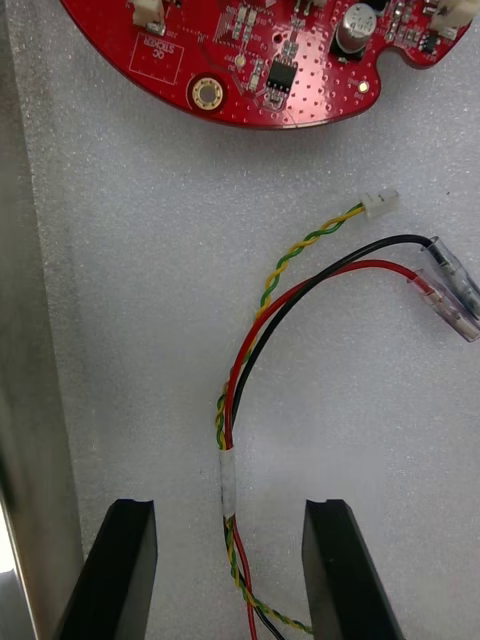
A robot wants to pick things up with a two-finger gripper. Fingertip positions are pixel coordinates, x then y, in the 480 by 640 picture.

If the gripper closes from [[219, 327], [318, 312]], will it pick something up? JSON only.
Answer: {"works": false, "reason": "slips"}

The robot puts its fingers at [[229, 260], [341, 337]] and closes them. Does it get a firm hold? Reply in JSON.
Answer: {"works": true}

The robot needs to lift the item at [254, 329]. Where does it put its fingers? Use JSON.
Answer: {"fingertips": [[222, 299], [313, 340]]}

